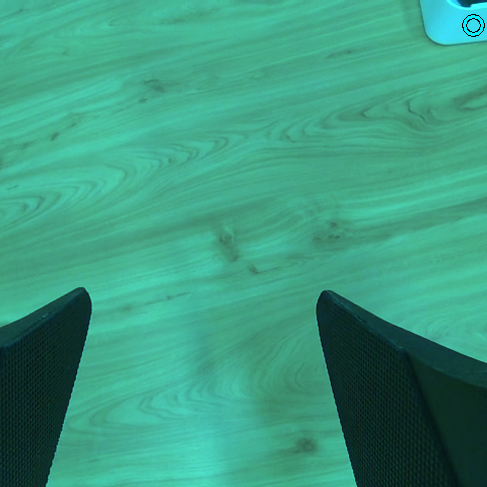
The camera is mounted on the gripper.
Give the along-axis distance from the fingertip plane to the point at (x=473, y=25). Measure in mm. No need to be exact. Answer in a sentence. Projected onto the approach axis, the distance from the fingertips to the point at (x=473, y=25) comes to 285 mm.
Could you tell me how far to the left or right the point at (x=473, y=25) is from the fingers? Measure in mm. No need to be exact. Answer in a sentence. Taken left-right from the claw, the point at (x=473, y=25) is located 231 mm to the right.
